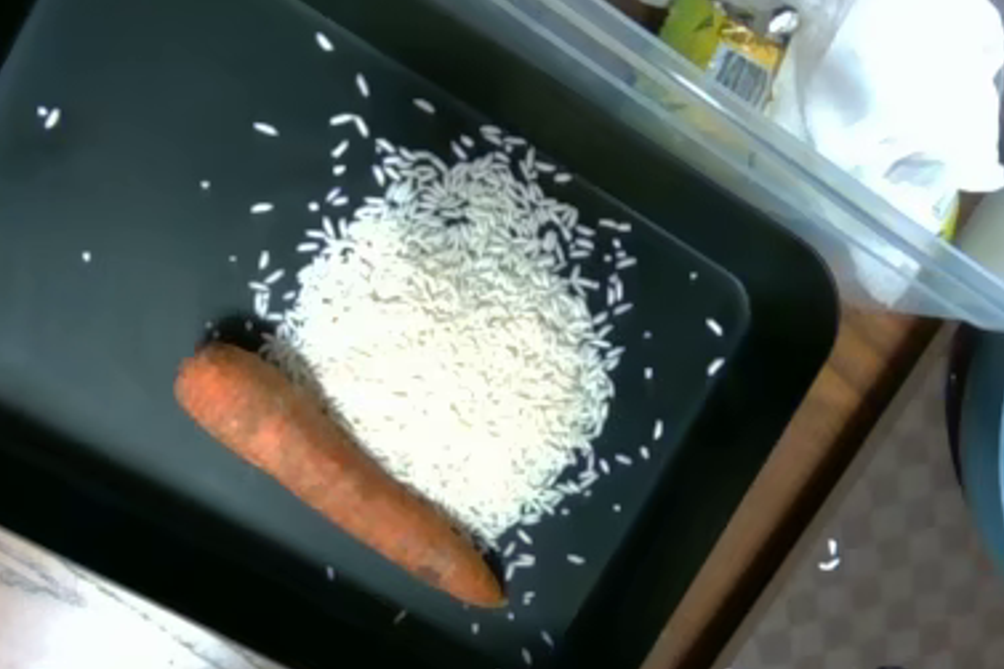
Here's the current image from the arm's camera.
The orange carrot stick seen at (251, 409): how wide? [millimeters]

23 mm.

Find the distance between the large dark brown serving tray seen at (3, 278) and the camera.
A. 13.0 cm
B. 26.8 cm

B

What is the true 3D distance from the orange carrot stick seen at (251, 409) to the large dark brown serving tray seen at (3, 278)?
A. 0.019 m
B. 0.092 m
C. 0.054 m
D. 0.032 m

B

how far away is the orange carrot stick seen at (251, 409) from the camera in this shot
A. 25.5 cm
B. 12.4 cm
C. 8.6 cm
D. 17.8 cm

A

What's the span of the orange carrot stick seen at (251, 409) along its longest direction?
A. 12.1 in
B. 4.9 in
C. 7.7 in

B

